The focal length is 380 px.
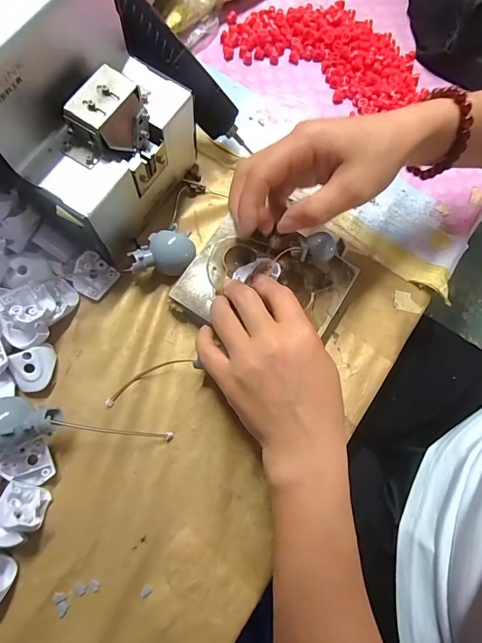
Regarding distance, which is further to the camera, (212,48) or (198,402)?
(212,48)

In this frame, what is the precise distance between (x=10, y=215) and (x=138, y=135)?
104 millimetres

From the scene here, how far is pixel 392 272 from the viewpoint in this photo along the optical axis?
33.2 centimetres

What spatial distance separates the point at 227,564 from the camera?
268 millimetres

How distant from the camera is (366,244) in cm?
33.6

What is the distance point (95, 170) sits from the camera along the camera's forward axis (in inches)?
10.09

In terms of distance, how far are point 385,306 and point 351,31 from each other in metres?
0.291

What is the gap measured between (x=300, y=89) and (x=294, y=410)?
12.99 inches

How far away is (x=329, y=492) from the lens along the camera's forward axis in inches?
8.39

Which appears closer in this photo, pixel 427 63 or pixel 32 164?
pixel 32 164

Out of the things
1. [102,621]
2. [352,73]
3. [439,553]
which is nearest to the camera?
[102,621]

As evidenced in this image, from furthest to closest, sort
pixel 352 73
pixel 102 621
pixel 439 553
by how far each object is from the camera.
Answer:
pixel 352 73 > pixel 439 553 > pixel 102 621

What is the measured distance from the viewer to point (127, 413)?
11.27 inches

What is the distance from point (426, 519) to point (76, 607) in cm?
26.8

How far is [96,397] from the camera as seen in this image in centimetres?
29.0

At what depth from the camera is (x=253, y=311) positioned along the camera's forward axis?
0.237m

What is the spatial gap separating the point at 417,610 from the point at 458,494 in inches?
3.69

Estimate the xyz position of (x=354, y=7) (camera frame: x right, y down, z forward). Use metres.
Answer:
(0.125, -0.345, 0.417)

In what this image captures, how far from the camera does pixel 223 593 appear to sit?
0.262 meters

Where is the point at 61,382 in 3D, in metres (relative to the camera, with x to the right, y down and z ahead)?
(-0.139, 0.047, 0.294)

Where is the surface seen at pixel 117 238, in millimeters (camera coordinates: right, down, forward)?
(-102, -68, 312)

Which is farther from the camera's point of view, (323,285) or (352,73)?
(352,73)

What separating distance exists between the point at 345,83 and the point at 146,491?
41.3 centimetres
